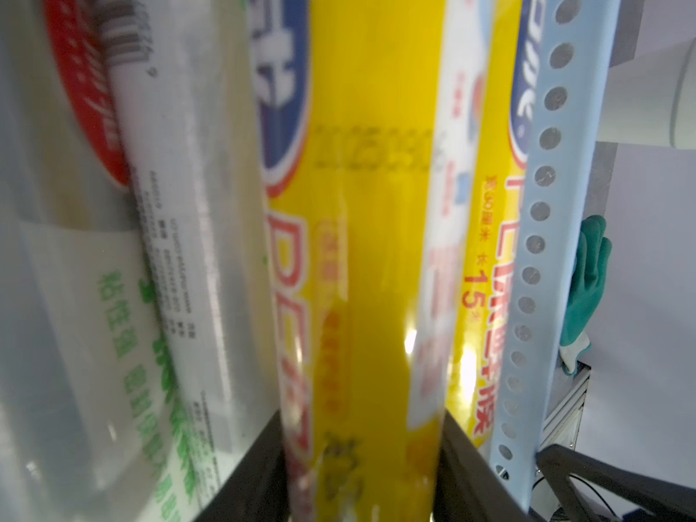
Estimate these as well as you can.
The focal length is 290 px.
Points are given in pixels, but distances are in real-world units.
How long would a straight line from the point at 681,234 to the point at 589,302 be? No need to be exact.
approximately 15 cm
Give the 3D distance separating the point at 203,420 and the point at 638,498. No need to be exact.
approximately 19 cm
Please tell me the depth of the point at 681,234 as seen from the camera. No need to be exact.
approximately 38 cm
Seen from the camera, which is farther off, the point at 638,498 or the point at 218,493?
the point at 638,498
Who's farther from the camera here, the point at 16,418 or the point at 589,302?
the point at 589,302
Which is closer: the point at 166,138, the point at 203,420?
the point at 166,138
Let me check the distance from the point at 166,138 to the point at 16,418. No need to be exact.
approximately 7 cm
